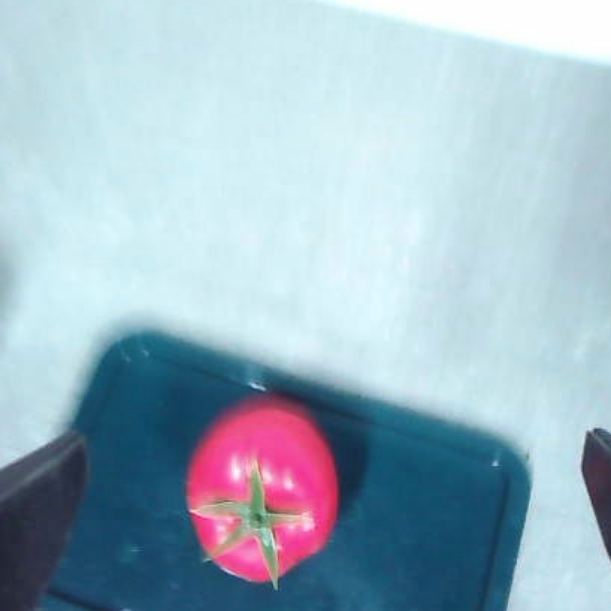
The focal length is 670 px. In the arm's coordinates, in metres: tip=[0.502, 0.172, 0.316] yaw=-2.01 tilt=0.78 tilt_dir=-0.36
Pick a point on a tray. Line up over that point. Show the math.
Tray: pixel (441, 532)
Spot straight below the gripper: (366, 541)
Error right in the picture ≈ 0.042 m
Error up in the picture ≈ 0.005 m
Picture right, in the arm's axes = (cos(yaw), sin(yaw)) = (cos(-2.01), sin(-2.01)) = (-0.425, -0.905)
Picture up, in the arm's axes = (-sin(yaw), cos(yaw)) = (0.905, -0.425)
Move = error right × picture right + error up × picture up = 0.042 × (-0.425, -0.905) + 0.005 × (0.905, -0.425) = (-0.013, -0.040) m
Target = tip + move = (0.502, 0.172) + (-0.013, -0.040) = (0.489, 0.132) m
Distance to move = √((-0.013)² + (-0.040)²) = 0.042 m
Lined up before moving (within 0.02 m)? 0.042 ≥ 0.02, so no
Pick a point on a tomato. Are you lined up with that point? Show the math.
Tomato: pixel (263, 489)
Spot straight below the gripper: (366, 541)
Error right in the picture ≈ -0.049 m
Error up in the picture ≈ 0.019 m
Picture right, in the arm's axes = (cos(yaw), sin(yaw)) = (cos(-2.01), sin(-2.01)) = (-0.425, -0.905)
Picture up, in the arm's axes = (-sin(yaw), cos(yaw)) = (0.905, -0.425)
Move = error right × picture right + error up × picture up = -0.049 × (-0.425, -0.905) + 0.019 × (0.905, -0.425) = (0.038, 0.036) m
Target = tip + move = (0.502, 0.172) + (0.038, 0.036) = (0.540, 0.208) m
Distance to move = √(0.038² + 0.036²) = 0.052 m
Lined up (within 0.02 m)? 0.052 ≥ 0.02, so no
